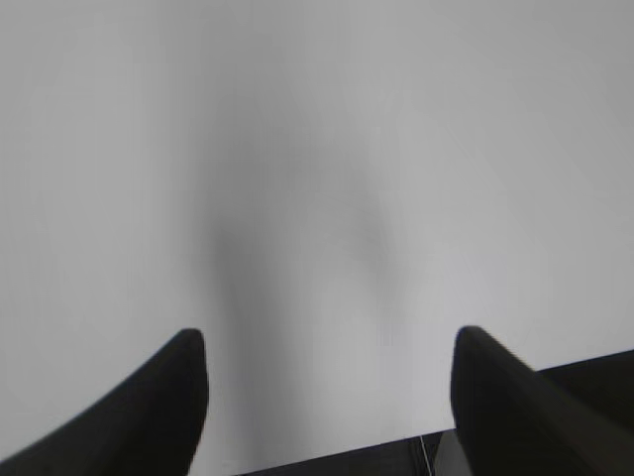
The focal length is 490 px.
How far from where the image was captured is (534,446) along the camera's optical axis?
0.260ft

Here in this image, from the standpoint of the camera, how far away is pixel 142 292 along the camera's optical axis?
34.2cm

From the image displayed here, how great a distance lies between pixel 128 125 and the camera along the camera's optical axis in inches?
13.63

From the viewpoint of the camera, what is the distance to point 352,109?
0.327 m

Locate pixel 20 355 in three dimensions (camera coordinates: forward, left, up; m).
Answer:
(0.351, 0.212, -0.095)

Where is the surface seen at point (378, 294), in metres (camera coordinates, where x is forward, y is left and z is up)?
(0.322, -0.041, -0.048)

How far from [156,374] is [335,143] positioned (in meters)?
0.251

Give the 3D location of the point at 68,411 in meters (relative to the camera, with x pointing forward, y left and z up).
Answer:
(0.345, 0.174, -0.132)

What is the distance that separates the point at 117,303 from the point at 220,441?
11.8 centimetres

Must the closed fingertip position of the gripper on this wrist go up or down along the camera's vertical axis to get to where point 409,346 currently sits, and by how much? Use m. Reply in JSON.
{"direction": "down", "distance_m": 0.049}

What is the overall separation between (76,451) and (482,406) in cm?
7.5

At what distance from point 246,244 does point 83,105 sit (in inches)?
6.08

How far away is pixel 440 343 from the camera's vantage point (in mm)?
316

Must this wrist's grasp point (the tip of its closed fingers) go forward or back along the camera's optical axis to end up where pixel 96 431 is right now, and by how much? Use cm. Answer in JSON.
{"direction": "back", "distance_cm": 4.4}

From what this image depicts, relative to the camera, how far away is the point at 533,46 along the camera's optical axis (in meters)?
0.313

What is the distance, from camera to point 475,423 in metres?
0.105

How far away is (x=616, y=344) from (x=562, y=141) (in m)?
0.130

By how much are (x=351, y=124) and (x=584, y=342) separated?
202 millimetres

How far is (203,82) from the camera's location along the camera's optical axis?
34.0cm

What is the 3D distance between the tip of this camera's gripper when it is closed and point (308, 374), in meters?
0.217

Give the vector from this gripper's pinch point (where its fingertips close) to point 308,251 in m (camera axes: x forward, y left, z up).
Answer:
(0.208, 0.008, 0.012)

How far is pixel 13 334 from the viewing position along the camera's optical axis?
352 millimetres
